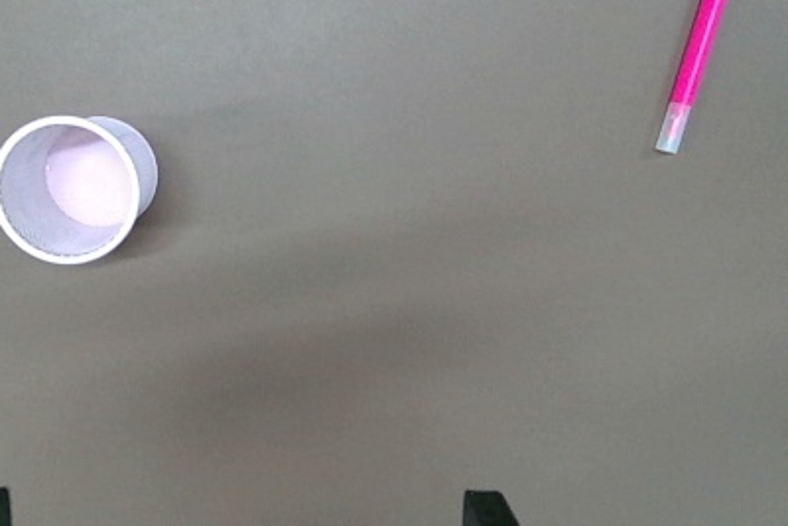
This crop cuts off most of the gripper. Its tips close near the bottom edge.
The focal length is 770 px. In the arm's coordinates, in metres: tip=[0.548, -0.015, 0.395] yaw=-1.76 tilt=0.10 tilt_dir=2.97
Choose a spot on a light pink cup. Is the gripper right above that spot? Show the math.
Light pink cup: pixel (73, 180)
Where the gripper would land: (272, 204)
Error right in the picture ~ -0.143 m
Error up in the picture ~ 0.022 m
Picture right, in the arm's axes = (cos(yaw), sin(yaw)) = (cos(-1.76), sin(-1.76)) = (-0.188, -0.982)
Picture up, in the arm's axes = (-sin(yaw), cos(yaw)) = (0.982, -0.188)
Move = error right * picture right + error up * picture up = -0.143 * (-0.188, -0.982) + 0.022 * (0.982, -0.188) = (0.048, 0.136) m
Goal = tip + move = (0.548, -0.015) + (0.048, 0.136) = (0.596, 0.121) m
Length of the move = sqrt(0.048**2 + 0.136**2) = 0.144 m
Lined up (within 0.02 m)? 0.144 >= 0.02, so no
